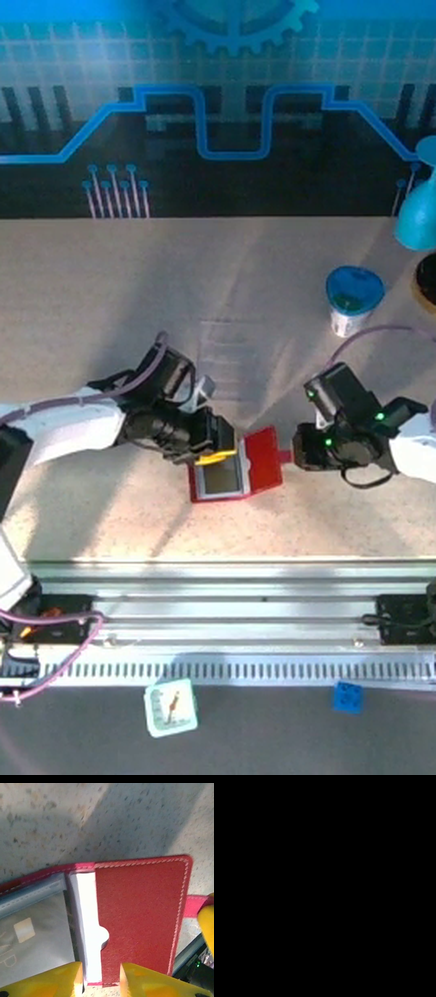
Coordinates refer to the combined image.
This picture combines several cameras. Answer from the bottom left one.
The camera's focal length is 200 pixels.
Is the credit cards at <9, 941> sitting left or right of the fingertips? My answer: left.
